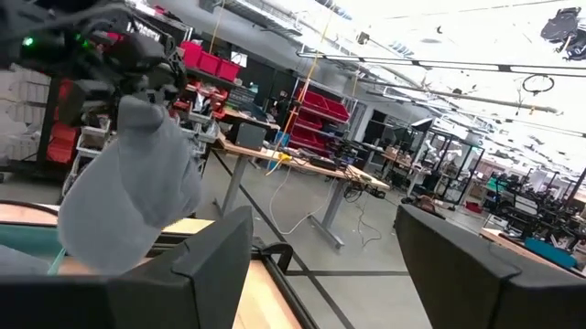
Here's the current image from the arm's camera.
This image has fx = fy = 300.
depth of the point at <272, 147>: 2.70 metres
the point at <443, 30> z-depth: 4.31 metres
depth of the point at <55, 185>: 2.26 metres
camera distance difference the point at <374, 92> vs the point at <256, 271>: 5.11 metres
the point at <327, 313> range from camera: 1.99 metres
real distance the point at <55, 185> to the point at <272, 147>: 1.73 metres
lens-to-point at <456, 154> distance: 5.60 metres
estimated 3D distance, the point at <456, 154> to the point at <443, 30>: 2.37 metres
